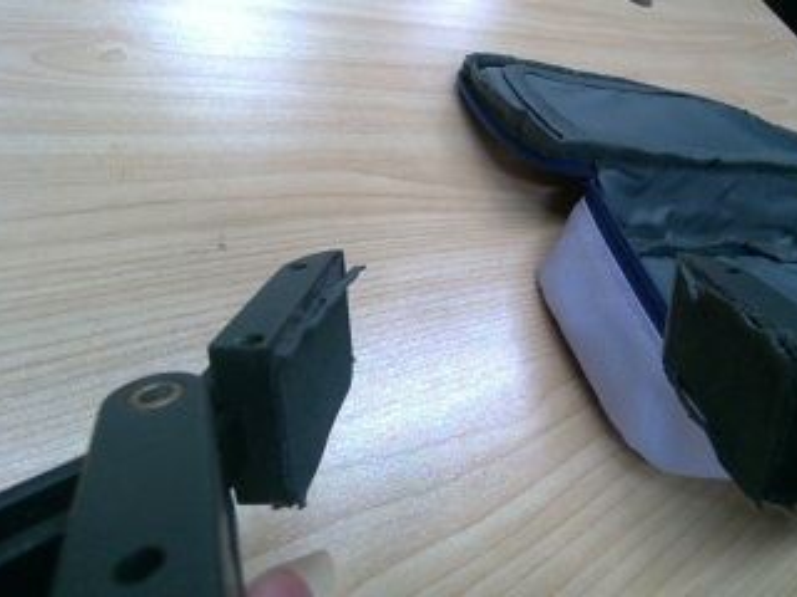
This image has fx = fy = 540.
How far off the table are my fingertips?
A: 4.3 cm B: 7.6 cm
B
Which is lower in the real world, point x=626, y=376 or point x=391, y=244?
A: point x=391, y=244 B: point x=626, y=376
A
